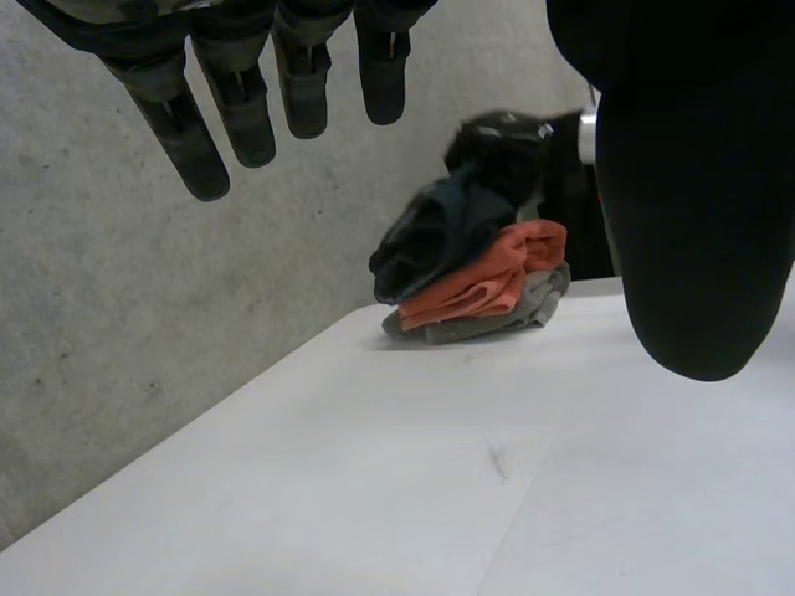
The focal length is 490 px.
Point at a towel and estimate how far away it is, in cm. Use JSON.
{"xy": [485, 288], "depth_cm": 59.1}
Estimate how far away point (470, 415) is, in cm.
48.6
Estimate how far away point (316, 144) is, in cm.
96.7
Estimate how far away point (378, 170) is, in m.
1.111
